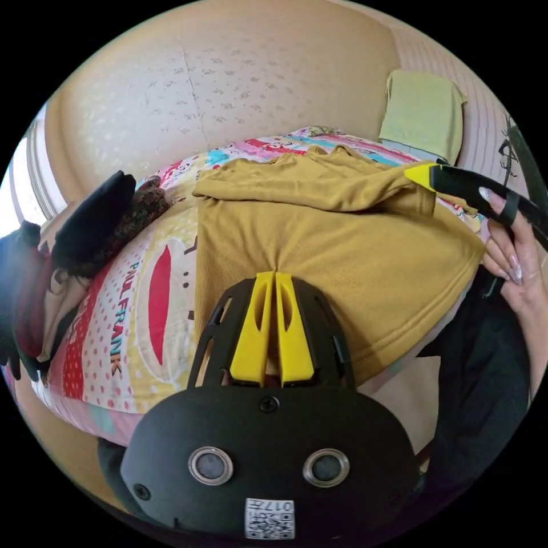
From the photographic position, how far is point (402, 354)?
0.317ft

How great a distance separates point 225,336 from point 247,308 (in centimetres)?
2.2

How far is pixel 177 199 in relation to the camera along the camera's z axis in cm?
35.3

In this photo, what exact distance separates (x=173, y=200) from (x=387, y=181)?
47.8 cm

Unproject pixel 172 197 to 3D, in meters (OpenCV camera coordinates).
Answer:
(-0.304, -0.237, 0.375)

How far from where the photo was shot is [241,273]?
0.163 m

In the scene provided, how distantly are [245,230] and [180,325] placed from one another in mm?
140

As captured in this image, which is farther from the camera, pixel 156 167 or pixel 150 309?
pixel 156 167

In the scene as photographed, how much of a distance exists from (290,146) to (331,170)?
622 millimetres

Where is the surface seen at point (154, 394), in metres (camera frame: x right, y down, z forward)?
(-0.109, 0.103, 0.095)

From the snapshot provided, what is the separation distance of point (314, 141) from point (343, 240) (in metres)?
1.110

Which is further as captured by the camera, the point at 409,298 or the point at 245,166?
the point at 245,166

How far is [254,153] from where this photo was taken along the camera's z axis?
698 mm

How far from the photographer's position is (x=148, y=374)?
4.10 inches

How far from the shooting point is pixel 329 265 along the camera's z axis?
15.4 centimetres

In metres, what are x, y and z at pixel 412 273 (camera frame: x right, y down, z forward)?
(0.142, -0.005, 0.131)

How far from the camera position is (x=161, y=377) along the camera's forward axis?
0.341 feet

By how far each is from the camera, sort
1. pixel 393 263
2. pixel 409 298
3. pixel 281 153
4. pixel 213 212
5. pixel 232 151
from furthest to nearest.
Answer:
1. pixel 232 151
2. pixel 281 153
3. pixel 213 212
4. pixel 393 263
5. pixel 409 298

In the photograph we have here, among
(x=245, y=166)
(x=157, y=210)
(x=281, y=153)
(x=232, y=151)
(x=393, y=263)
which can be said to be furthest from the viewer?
(x=232, y=151)

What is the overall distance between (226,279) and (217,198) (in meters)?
0.209

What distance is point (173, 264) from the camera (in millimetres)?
187

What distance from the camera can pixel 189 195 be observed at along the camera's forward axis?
13.98 inches

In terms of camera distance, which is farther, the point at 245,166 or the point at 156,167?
the point at 156,167
